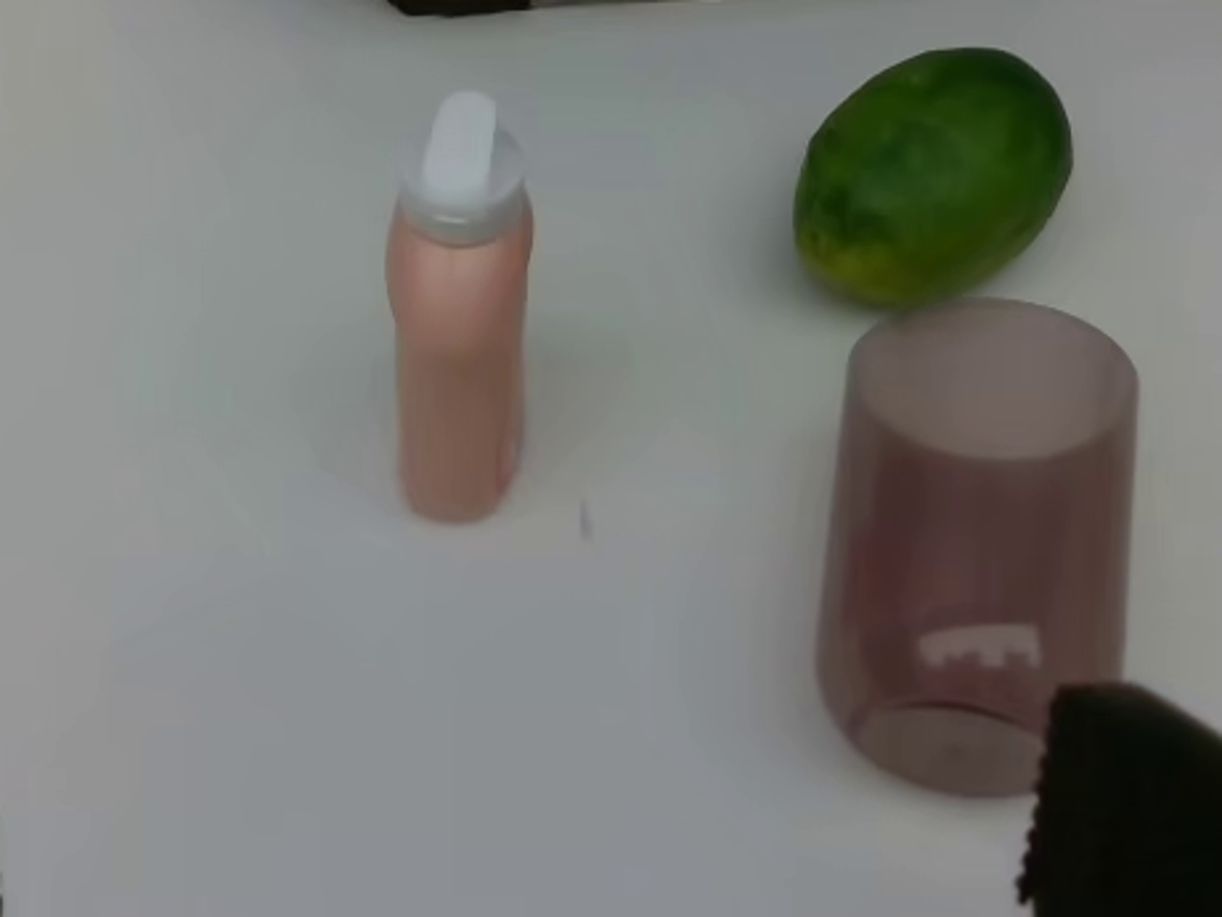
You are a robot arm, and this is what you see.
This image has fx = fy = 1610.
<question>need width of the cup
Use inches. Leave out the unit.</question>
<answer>2.4</answer>
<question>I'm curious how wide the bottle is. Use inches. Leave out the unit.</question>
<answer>1.2</answer>
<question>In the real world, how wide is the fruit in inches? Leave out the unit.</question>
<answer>3.0</answer>
